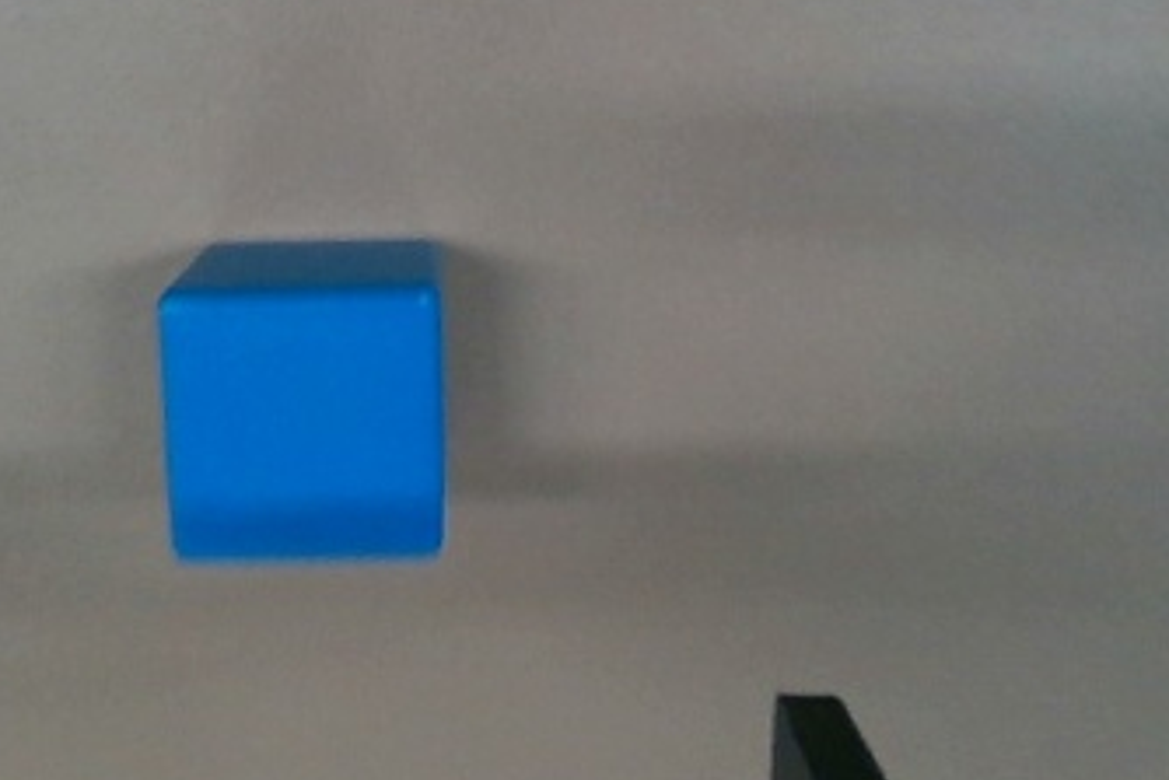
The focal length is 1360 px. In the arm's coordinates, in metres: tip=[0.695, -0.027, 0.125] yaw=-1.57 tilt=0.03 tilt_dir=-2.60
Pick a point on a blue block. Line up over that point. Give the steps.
Blue block: at (302, 403)
Spot straight below the gripper: (405, 507)
Offset right in the picture ≈ -0.018 m
Offset up in the picture ≈ 0.020 m
Picture right, in the arm's axes = (cos(yaw), sin(yaw)) = (cos(-1.57), sin(-1.57)) = (0.001, -1.000)
Picture up, in the arm's axes = (-sin(yaw), cos(yaw)) = (1.000, 0.001)
Move = offset right · picture right + offset up · picture up = -0.018 · (0.001, -1.000) + 0.020 · (1.000, 0.001) = (0.020, 0.018) m
Goal = tip + move = (0.695, -0.027) + (0.020, 0.018) = (0.715, -0.009) m
Length of the move = √(0.020² + 0.018²) = 0.027 m
Lined up before moving (within 0.02 m)? 0.027 ≥ 0.02, so no
